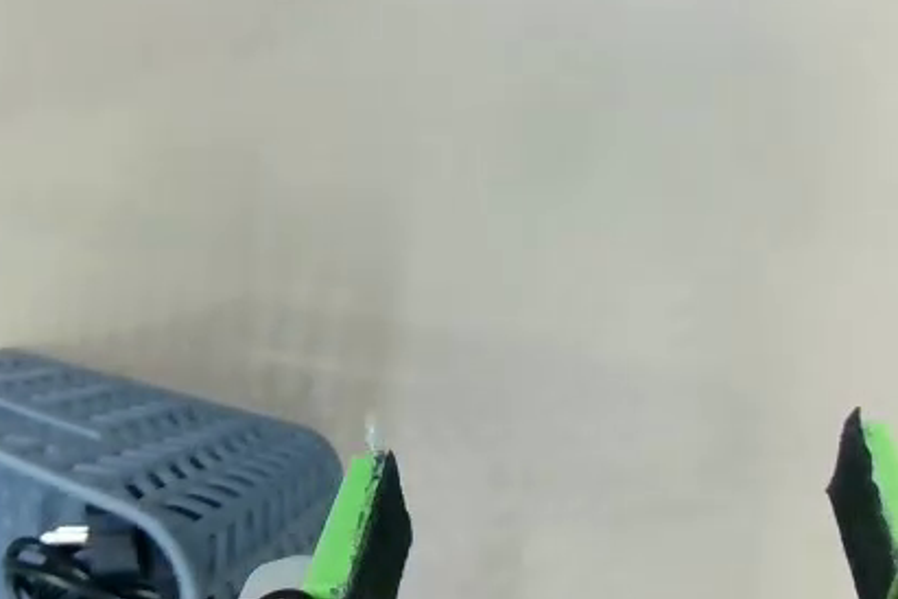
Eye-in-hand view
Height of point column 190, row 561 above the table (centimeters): 12.5
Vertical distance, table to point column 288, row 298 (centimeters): 0.0
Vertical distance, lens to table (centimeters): 28.8
